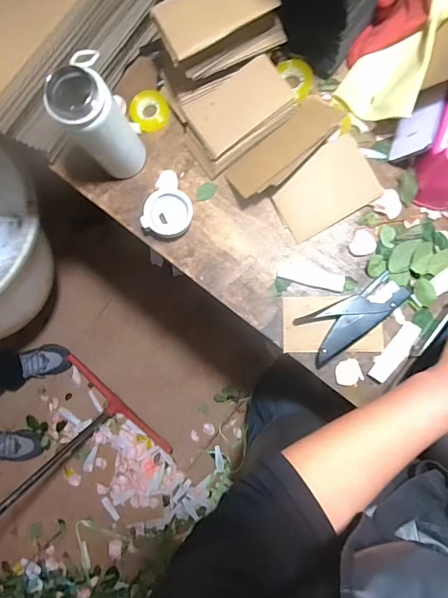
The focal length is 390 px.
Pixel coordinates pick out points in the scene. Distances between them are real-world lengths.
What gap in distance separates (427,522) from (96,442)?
4.000 ft

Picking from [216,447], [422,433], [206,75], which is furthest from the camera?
[216,447]

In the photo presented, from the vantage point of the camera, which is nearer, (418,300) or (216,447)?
(418,300)

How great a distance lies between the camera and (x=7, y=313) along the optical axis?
3.242ft

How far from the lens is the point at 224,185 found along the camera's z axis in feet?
1.930

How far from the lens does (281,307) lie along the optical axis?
566mm

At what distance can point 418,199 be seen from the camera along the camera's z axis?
21.02 inches

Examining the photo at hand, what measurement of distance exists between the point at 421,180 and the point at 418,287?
143 millimetres

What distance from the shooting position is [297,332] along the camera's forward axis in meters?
0.558

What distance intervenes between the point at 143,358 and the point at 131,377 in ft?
0.252

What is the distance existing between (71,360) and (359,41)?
1231 millimetres

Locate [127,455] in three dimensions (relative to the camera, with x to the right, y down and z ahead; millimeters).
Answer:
(-331, 535, 1339)

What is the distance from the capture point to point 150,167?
604mm

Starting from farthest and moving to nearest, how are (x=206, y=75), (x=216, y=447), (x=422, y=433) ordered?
(x=216, y=447) → (x=206, y=75) → (x=422, y=433)

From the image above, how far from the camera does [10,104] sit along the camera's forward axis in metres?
0.469

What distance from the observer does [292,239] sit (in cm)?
57.1

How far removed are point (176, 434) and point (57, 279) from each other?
702 mm

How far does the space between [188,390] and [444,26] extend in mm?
1175

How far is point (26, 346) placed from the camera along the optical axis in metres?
1.392

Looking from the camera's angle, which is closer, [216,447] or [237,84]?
[237,84]

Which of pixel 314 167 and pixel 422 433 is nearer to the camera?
pixel 422 433

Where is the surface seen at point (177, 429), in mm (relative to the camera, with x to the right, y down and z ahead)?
(-161, 453, 1359)

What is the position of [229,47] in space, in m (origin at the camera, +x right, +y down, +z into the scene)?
(0.008, -0.336, 0.524)
